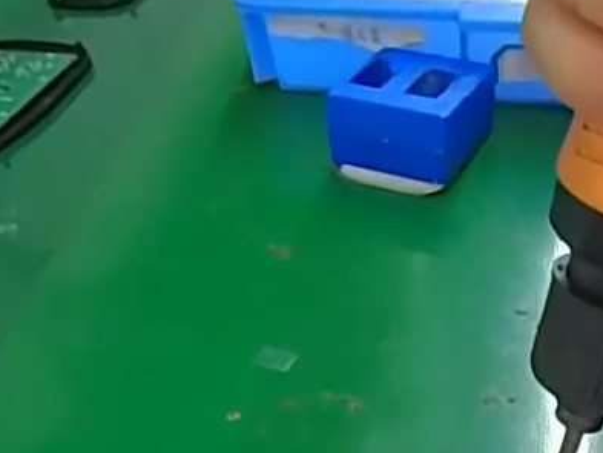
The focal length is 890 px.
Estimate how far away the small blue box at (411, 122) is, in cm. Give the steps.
Opposite edges: (326, 119), (493, 119)
Real size ~ 6.6 cm
Size in the image = 493 - 326 = 167 px
Depth = focal length * real size / size in the image = 890 * 6.6 / 167 = 35.2 cm
